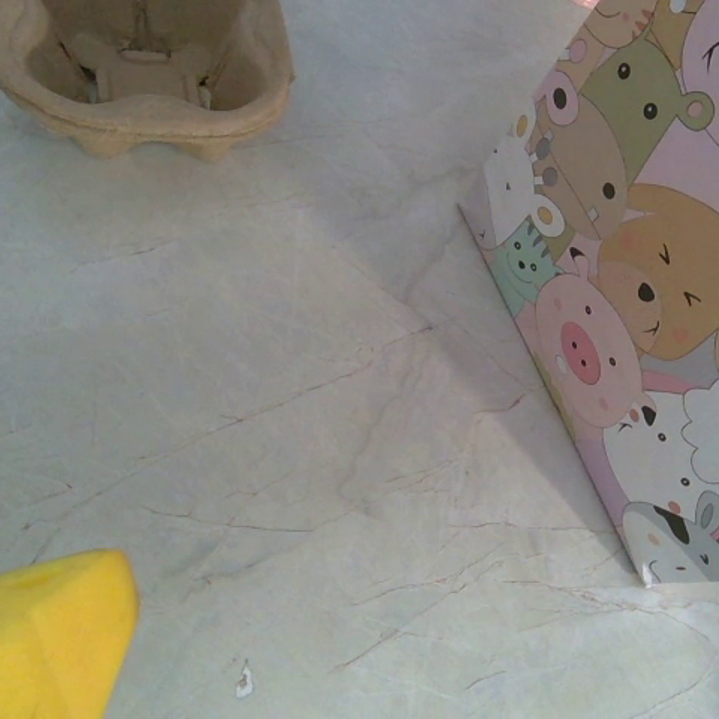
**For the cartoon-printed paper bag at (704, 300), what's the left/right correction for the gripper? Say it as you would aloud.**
Right by nine centimetres

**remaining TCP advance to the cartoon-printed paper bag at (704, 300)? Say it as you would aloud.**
Eleven centimetres

